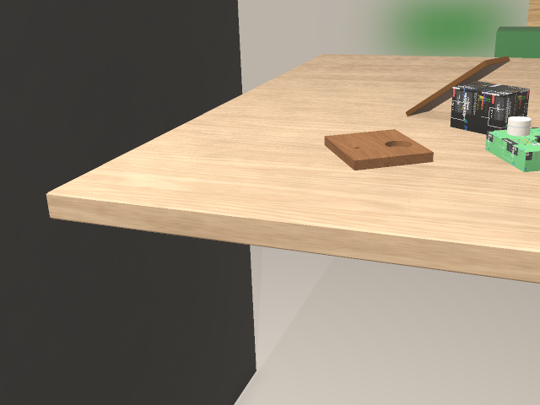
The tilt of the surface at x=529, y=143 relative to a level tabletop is 0°.
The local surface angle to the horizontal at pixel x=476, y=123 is 90°.
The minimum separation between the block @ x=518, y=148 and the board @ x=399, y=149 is 7.6 cm.
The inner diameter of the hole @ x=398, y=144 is 3.1 cm.
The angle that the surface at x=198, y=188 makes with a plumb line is 90°.
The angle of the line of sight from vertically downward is 69°.
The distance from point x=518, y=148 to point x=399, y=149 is 12.5 cm.
